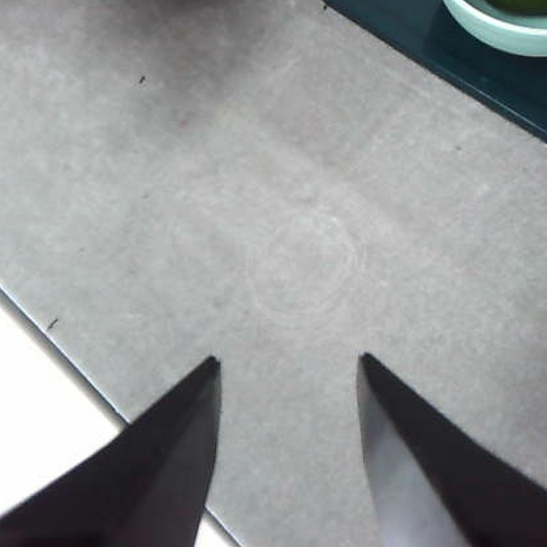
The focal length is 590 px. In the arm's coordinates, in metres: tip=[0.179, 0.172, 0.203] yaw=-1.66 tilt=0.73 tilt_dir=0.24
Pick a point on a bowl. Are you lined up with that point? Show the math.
Bowl: pixel (511, 38)
Going straight down, the gripper lands at: (389, 405)
Gap right in the image ≈ 0.069 m
Gap up in the image ≈ 0.161 m
Image right, in the arm's axes = (cos(yaw), sin(yaw)) = (cos(-1.66), sin(-1.66)) = (-0.089, -0.996)
Image up, in the arm's axes = (-sin(yaw), cos(yaw)) = (0.996, -0.089)
Move = gap right · image right + gap up · image up = 0.069 · (-0.089, -0.996) + 0.161 · (0.996, -0.089) = (0.154, -0.083) m
Target = tip + move = (0.179, 0.172) + (0.154, -0.083) = (0.333, 0.089) m
Length of the move = √(0.154² + (-0.083)²) = 0.175 m
Lined up (within 0.02 m)? 0.175 ≥ 0.02, so no
